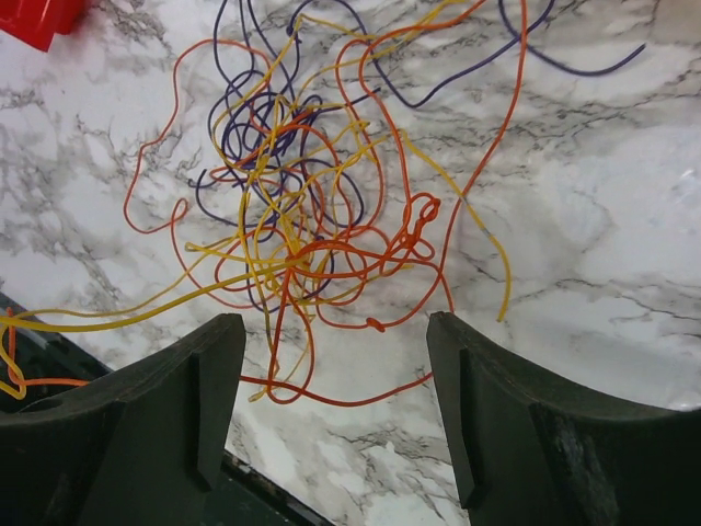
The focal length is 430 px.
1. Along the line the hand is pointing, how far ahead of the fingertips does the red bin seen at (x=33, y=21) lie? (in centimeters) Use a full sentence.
The remaining forward travel before the fingers are even with the red bin seen at (x=33, y=21) is 29.7 centimeters.
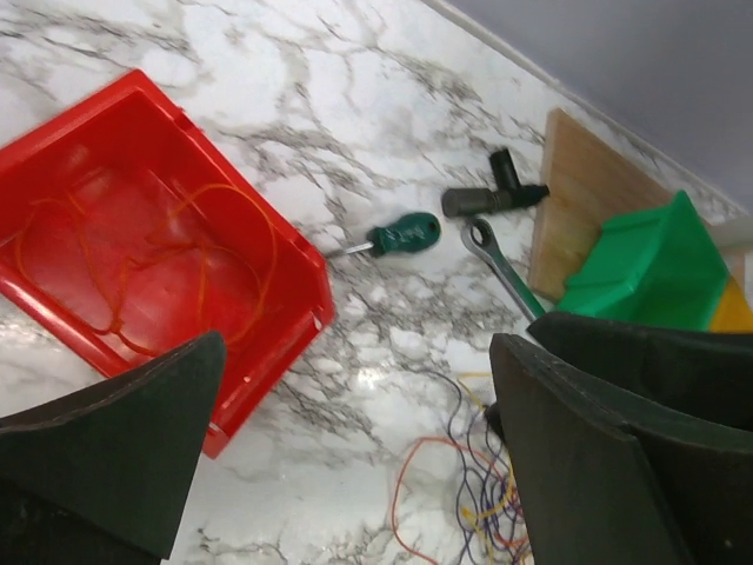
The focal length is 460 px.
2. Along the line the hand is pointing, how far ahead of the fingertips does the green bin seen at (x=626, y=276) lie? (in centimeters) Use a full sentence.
The remaining forward travel before the fingers are even with the green bin seen at (x=626, y=276) is 19.2 centimeters.
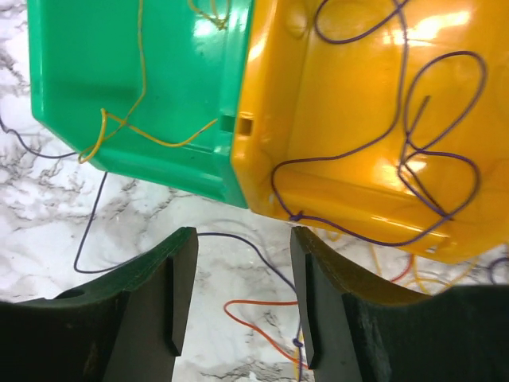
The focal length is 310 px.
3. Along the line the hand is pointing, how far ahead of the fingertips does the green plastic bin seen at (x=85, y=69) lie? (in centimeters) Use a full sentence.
The remaining forward travel before the fingers are even with the green plastic bin seen at (x=85, y=69) is 9.9 centimeters.
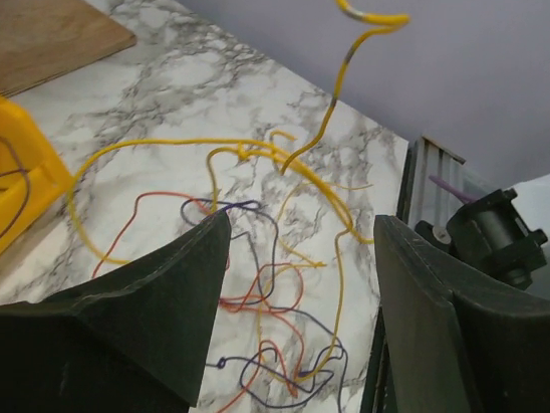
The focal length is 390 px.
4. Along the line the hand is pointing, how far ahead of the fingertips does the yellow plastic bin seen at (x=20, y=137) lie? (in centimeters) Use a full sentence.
The remaining forward travel before the fingers are even with the yellow plastic bin seen at (x=20, y=137) is 11.8 centimeters.
